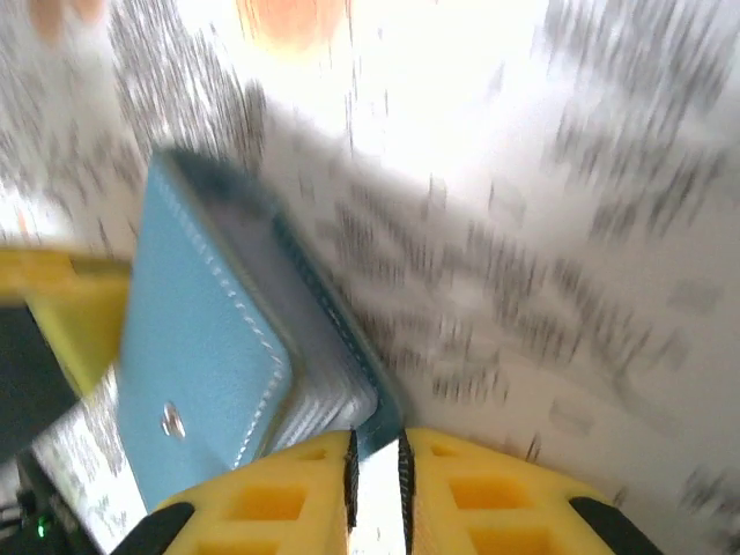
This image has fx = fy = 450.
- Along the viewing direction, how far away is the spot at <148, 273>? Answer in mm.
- Roughly 110 mm.
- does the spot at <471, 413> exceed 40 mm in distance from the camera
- Yep.
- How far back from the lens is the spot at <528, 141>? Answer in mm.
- Roughly 70 mm.
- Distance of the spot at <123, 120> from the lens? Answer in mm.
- Roughly 155 mm.
